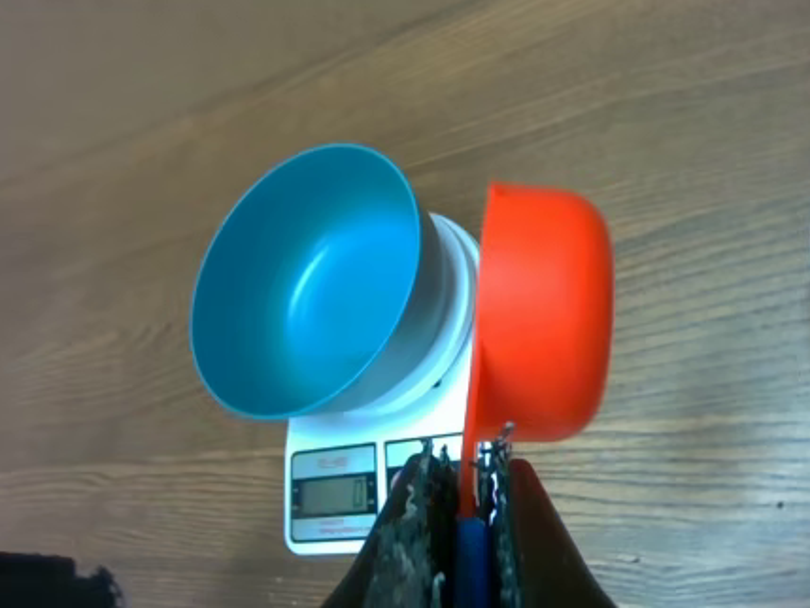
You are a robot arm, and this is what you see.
[request] Hey, how wide's the orange scoop? Use a full sentence.
[reply] The width across the orange scoop works out to 1.0 inches.
[request] How far does the orange scoop extend at its longest? Use a full sentence.
[reply] The longest visible dimension of the orange scoop is 1.9 inches.
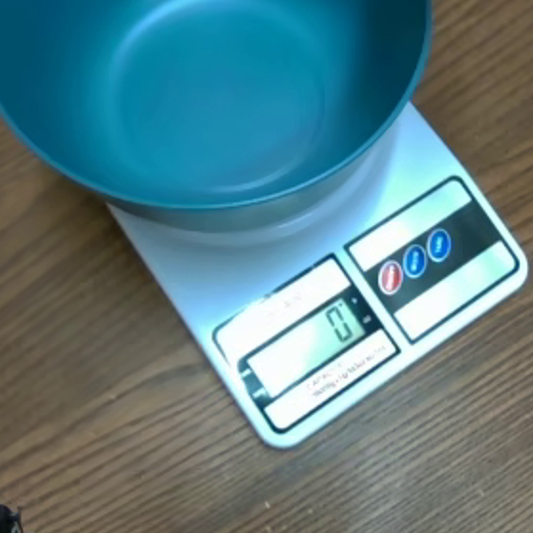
[request] Hey, how wide's the small display at column 327, row 331? Use a full sentence.
[reply] The width across the small display at column 327, row 331 works out to 0.8 inches.
[request] How far does the small display at column 327, row 331 extend at its longest? Use a full sentence.
[reply] The longest visible dimension of the small display at column 327, row 331 is 2.1 inches.
